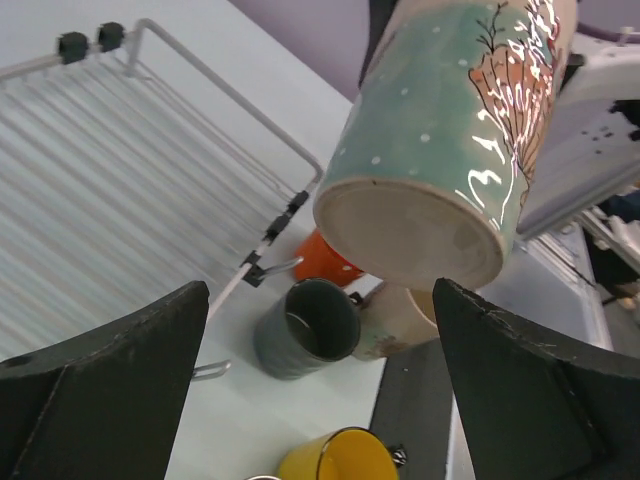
Pulled directly away from the camera, would the dark grey mug at column 310, row 330 lead the way ahead of the cup? -> Yes
If an editor dragged the two together until they overlapped, respecting occlusion by depth, which of the cup or the orange mug at column 321, row 262 would get covered? -> The orange mug
A gripper sweeps horizontally across the image from the right edge to the left edge. Which does it pass first, the dark grey mug at column 310, row 330 or the cup? -> The cup
To touch the cup and then the dark grey mug at column 310, row 330, should the gripper travel to the right or left? -> Left
